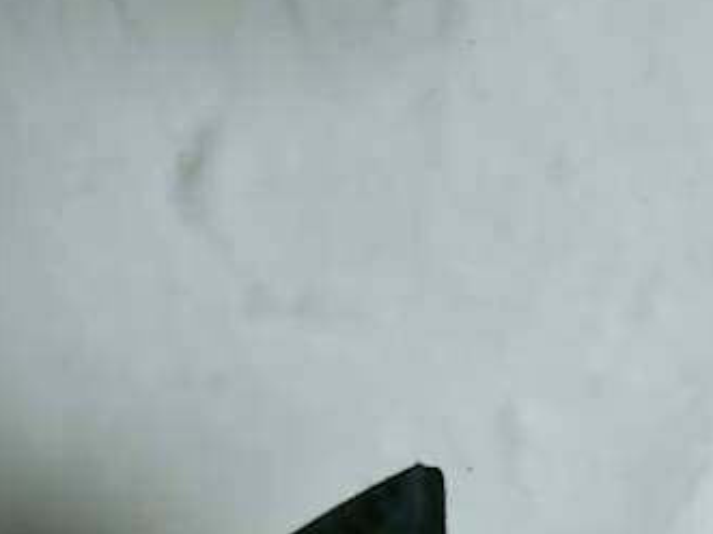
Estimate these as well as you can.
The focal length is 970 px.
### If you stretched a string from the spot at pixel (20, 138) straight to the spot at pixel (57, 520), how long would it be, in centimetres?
Close to 9.2 centimetres.

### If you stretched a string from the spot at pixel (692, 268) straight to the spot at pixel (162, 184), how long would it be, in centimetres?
Close to 11.9 centimetres.

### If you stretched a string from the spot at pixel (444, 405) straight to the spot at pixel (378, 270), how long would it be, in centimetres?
Close to 3.6 centimetres.

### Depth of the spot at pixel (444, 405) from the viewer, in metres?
About 0.228 metres from the camera.

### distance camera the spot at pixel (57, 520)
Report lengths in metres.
About 0.249 metres.

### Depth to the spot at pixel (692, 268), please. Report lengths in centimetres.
Roughly 21.1 centimetres from the viewpoint.

